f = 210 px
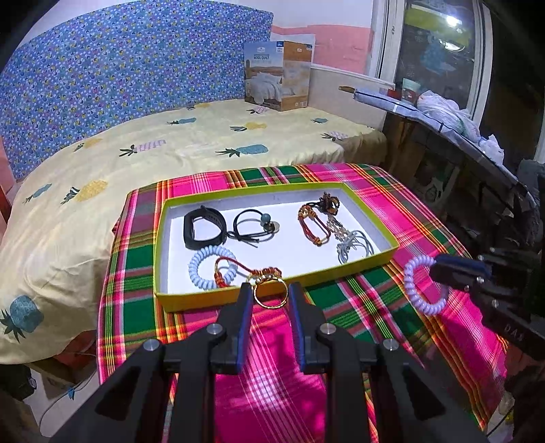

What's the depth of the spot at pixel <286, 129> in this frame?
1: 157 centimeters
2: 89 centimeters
2
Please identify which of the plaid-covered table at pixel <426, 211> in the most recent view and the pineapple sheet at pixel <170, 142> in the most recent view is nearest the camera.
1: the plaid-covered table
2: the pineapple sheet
1
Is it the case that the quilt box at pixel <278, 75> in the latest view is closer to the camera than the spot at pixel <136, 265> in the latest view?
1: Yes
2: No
2
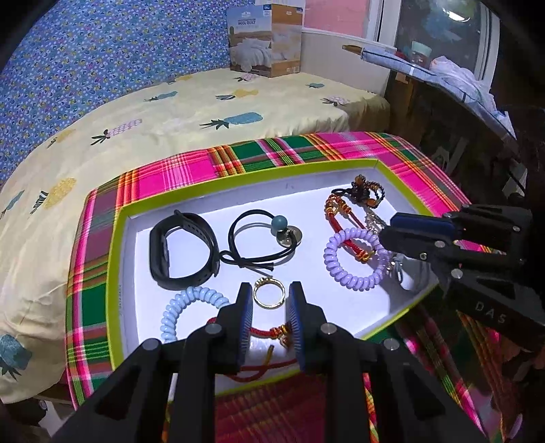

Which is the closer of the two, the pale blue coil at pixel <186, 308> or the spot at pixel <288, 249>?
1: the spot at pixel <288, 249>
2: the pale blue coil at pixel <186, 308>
2
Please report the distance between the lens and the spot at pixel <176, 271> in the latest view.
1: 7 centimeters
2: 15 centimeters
2
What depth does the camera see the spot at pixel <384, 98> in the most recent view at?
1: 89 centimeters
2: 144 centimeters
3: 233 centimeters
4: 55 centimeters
1
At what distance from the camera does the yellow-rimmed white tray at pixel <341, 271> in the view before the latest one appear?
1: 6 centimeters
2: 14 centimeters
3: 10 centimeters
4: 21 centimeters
4
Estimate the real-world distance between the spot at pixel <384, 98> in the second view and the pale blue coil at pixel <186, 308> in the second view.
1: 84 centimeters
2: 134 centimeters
2
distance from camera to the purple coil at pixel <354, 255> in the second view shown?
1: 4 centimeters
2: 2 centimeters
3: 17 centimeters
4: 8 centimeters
3
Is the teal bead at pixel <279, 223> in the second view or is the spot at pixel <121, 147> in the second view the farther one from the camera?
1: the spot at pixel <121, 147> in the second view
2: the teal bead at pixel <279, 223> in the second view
1
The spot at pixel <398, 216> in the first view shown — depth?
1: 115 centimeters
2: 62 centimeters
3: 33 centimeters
3
